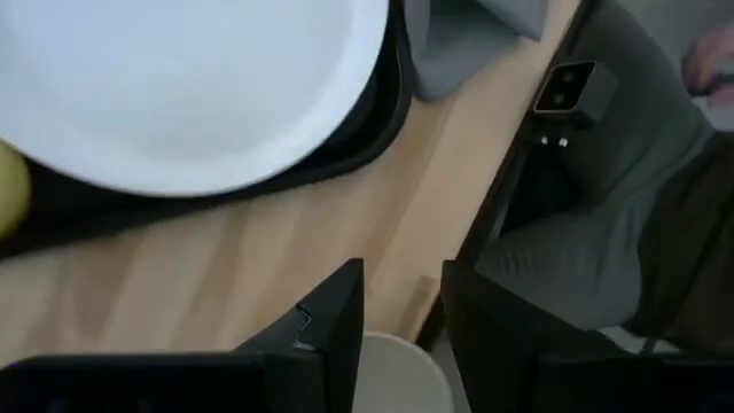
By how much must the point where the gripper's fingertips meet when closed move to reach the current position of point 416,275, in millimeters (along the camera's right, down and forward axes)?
(35, 45, 253)

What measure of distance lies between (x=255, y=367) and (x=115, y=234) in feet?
0.947

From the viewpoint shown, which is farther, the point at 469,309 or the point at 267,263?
the point at 267,263

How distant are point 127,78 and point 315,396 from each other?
27.1 centimetres

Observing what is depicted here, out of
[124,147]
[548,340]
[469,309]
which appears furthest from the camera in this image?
[124,147]

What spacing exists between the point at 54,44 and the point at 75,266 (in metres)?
0.147

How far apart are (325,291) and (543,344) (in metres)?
0.044

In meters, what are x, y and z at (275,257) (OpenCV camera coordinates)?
(-0.079, 0.040, 0.310)

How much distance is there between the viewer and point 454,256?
1.223 feet

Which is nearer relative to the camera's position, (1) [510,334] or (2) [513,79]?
(1) [510,334]

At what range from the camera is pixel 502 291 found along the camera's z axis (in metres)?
0.083

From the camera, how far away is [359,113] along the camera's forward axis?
1.003 feet

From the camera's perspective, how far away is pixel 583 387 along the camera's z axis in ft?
0.152

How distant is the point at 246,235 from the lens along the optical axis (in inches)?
11.74

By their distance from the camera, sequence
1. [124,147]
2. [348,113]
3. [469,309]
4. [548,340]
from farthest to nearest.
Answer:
[348,113] → [124,147] → [469,309] → [548,340]

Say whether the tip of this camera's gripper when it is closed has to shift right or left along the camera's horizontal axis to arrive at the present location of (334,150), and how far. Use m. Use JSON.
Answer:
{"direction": "left", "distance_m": 0.039}

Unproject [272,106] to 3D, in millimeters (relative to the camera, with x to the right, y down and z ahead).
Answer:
(-73, -77, 277)

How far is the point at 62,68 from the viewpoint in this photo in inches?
8.94

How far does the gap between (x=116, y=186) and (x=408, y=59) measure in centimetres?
23.5

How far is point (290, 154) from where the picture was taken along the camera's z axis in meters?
0.271

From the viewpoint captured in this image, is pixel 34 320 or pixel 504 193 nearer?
pixel 34 320

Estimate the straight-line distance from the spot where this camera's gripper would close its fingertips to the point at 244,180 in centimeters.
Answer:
18.8

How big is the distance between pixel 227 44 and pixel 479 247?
0.292 metres

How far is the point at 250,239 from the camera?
30.0 cm

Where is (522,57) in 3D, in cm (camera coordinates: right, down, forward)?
(14.9, -14.9, 36.2)

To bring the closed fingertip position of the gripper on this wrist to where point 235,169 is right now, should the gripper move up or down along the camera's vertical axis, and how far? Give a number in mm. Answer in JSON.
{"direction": "up", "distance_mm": 48}

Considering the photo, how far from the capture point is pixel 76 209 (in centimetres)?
24.9
